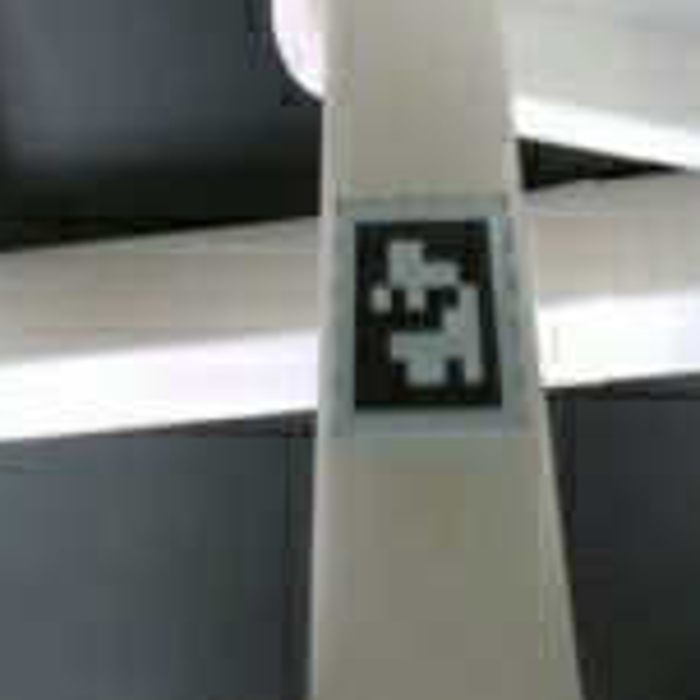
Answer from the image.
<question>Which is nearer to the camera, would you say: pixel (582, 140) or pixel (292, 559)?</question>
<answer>pixel (582, 140)</answer>
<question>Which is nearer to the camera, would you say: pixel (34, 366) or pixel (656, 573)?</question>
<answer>pixel (34, 366)</answer>
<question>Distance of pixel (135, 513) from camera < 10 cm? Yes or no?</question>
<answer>No.</answer>
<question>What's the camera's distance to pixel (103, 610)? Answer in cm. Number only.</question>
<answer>34.2</answer>
